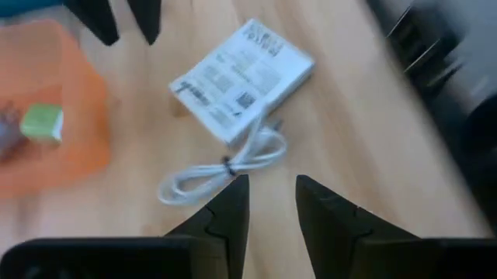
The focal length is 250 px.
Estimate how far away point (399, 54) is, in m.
0.242
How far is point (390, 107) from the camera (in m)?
0.248
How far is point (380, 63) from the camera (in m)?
0.255
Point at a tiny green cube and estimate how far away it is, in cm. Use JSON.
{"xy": [42, 123], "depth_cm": 22.7}
